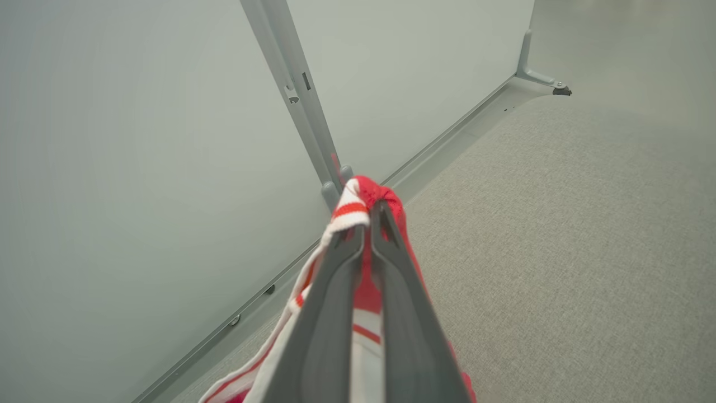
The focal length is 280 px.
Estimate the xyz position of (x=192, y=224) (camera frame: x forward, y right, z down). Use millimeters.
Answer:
(503, -307, 59)

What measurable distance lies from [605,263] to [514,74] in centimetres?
107.7

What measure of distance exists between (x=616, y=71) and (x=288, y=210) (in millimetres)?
1618

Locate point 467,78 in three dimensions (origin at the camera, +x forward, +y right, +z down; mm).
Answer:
(901, 366, -380)

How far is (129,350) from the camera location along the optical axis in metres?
0.535

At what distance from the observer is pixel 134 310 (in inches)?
19.80

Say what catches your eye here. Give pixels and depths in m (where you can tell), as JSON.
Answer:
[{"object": "grey metal post", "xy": [296, 101], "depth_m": 0.528}, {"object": "garment", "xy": [358, 202]}]

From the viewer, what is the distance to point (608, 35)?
1.439 m

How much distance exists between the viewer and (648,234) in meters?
0.322

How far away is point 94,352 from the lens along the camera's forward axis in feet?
1.593

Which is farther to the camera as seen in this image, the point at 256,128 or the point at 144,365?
the point at 144,365

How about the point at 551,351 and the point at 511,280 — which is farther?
the point at 511,280

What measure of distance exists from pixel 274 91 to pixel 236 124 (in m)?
0.089

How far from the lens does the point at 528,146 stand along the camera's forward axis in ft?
1.527

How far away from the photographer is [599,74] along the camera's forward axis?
1.234 meters

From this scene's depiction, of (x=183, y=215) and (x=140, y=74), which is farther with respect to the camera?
(x=183, y=215)

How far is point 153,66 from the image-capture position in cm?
35.6

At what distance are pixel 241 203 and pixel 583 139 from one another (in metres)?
0.637
